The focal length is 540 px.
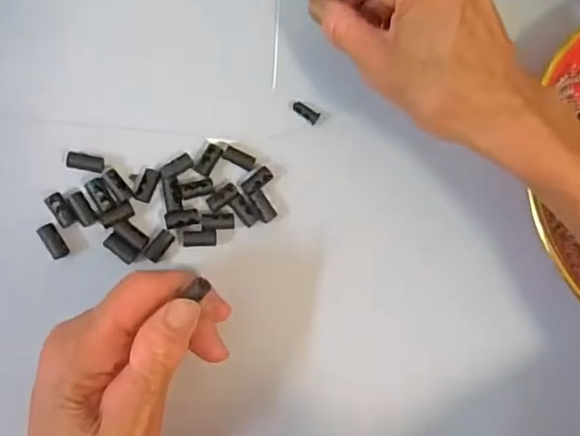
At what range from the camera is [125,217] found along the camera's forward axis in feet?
0.947

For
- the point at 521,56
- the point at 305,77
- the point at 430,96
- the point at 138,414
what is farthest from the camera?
the point at 521,56

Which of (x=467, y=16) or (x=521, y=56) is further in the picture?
(x=521, y=56)

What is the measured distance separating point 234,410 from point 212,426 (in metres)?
0.014

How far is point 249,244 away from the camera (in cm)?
30.3

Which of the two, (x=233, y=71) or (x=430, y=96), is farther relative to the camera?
(x=233, y=71)

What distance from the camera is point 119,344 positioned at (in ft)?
0.759

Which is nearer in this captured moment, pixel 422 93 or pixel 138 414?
pixel 138 414

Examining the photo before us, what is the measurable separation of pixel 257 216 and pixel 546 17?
24.2 centimetres

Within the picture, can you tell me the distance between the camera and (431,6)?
0.235m

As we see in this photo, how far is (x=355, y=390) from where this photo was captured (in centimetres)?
33.2

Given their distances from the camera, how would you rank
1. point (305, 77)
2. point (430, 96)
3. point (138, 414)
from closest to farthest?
1. point (138, 414)
2. point (430, 96)
3. point (305, 77)

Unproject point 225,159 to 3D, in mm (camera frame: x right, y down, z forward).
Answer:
(-36, -32, 302)

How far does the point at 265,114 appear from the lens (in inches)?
12.60

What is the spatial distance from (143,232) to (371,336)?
152mm

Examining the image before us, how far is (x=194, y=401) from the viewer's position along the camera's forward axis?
0.941 ft

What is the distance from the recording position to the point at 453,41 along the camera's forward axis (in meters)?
0.237

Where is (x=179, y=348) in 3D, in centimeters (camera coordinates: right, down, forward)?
(-4.8, 5.6, 23.4)

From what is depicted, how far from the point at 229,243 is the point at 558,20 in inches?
10.66

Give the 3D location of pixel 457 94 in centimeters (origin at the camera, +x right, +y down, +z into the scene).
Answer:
(7.5, -5.5, 24.2)

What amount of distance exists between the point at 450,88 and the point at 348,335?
161mm

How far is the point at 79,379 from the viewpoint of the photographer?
0.219 m

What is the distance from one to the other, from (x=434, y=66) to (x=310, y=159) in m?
0.097
